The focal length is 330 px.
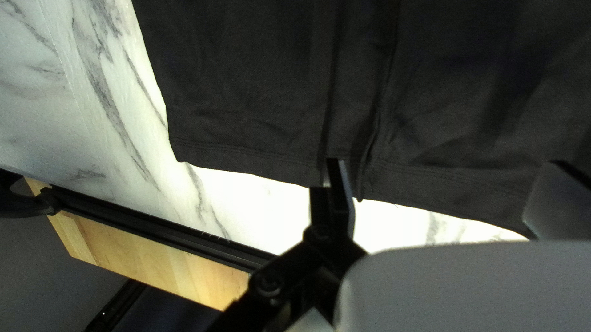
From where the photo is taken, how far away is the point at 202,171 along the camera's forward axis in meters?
0.27

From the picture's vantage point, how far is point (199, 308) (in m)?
0.67

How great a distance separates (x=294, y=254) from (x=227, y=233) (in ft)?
0.72

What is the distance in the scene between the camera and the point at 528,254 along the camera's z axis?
74 millimetres

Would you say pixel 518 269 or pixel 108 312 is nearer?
pixel 518 269

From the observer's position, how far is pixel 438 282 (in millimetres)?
69

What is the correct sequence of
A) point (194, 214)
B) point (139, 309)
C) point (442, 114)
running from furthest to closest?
point (139, 309) > point (194, 214) > point (442, 114)

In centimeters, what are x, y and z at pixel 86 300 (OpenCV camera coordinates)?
(-36.9, 22.1, 58.1)

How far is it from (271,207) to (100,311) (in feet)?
1.80

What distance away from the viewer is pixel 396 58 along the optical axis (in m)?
0.17

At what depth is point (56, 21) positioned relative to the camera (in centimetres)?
22.7

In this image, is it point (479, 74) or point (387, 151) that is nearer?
point (479, 74)

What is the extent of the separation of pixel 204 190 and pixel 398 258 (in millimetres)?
234

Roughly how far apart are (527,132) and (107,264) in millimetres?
496

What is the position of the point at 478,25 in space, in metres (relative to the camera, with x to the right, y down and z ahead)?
(0.082, -0.067, 0.150)

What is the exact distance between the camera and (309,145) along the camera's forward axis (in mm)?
219

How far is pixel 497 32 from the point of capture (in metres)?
0.15

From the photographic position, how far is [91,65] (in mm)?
241

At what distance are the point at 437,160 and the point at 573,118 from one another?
0.07 metres

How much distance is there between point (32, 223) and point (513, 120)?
55.1 cm

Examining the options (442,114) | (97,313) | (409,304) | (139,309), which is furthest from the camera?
(139,309)

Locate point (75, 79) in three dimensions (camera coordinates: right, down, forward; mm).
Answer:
(-169, -73, 253)

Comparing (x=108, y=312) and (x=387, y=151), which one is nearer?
(x=387, y=151)
